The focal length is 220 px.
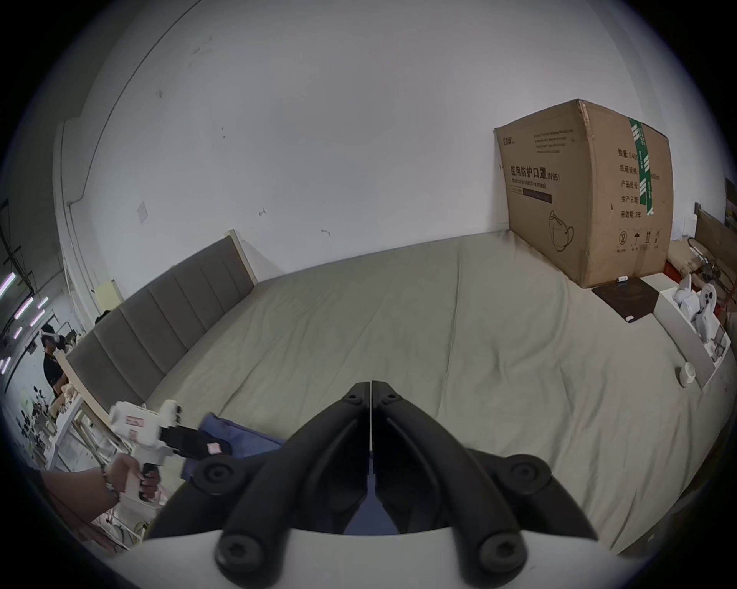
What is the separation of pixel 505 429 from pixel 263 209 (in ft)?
4.40

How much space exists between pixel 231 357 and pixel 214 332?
33.6 centimetres

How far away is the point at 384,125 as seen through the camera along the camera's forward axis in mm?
789

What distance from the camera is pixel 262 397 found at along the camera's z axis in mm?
427

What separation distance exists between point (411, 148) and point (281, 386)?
3.385 feet

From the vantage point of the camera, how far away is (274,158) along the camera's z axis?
0.92 meters

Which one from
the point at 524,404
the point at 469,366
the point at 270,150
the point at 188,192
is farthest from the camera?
the point at 188,192

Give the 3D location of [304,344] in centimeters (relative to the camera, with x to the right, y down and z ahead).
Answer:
(-17.4, 13.6, 56.6)

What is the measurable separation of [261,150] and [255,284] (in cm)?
82.3

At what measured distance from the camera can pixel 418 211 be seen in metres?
0.98

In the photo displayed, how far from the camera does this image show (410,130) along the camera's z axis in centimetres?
78.5

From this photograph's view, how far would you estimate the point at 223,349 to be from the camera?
26.39 inches

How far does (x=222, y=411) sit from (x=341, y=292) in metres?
0.55

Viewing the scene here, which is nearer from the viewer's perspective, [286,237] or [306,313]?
[306,313]

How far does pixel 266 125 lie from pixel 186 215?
0.91 metres

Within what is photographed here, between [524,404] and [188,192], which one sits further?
[188,192]

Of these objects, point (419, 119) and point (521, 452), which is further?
point (419, 119)

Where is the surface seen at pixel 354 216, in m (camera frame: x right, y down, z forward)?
(-0.069, -0.392, 1.038)

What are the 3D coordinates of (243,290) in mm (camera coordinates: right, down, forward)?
(-753, -26, 1178)

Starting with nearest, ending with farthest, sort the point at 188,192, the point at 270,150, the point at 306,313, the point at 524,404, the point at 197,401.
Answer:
1. the point at 524,404
2. the point at 197,401
3. the point at 306,313
4. the point at 270,150
5. the point at 188,192

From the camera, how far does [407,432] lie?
66 millimetres

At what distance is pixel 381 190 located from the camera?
95.3cm

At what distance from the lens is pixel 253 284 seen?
50.31 inches
